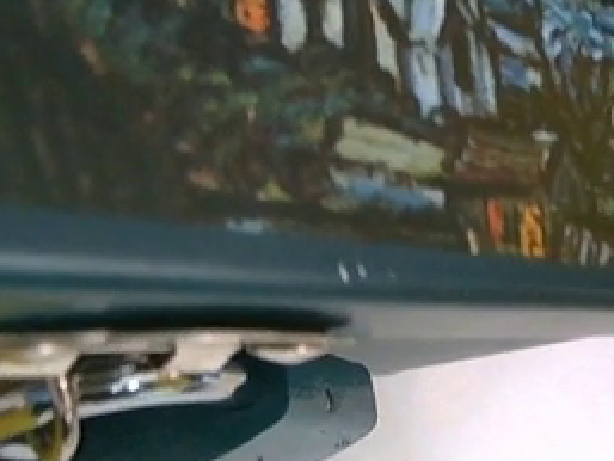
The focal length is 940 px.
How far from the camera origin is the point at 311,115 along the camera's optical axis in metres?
0.053

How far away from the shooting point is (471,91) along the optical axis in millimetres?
60

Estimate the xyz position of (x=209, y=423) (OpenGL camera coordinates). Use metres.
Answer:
(-0.008, -0.017, -0.089)

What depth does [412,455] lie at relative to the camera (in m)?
0.151

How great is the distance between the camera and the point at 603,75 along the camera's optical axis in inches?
2.75

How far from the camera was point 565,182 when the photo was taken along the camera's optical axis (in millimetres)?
64

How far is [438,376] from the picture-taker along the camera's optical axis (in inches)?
6.21

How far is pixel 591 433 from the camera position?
179 millimetres

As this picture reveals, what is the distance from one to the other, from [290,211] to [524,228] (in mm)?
18

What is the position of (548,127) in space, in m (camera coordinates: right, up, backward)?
(0.017, 0.007, -0.064)

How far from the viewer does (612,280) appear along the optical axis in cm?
6.5

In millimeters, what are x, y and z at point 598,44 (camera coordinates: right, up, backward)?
(23, 15, -71)

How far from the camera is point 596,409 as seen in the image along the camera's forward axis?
0.182m
